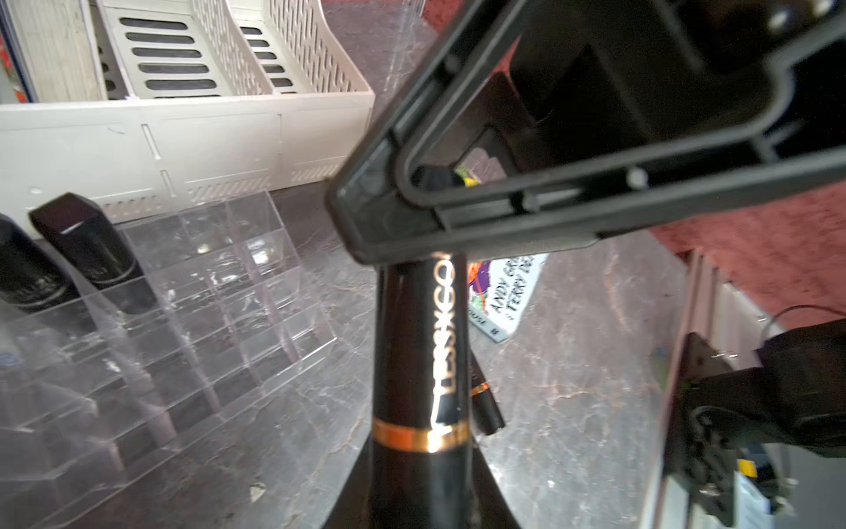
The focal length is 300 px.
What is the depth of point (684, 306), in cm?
43.4
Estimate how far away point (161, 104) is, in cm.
17.5
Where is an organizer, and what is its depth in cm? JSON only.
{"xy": [124, 375], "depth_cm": 17.7}
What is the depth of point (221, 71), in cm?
31.6
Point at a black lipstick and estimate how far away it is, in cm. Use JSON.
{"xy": [72, 223], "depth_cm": 11.8}
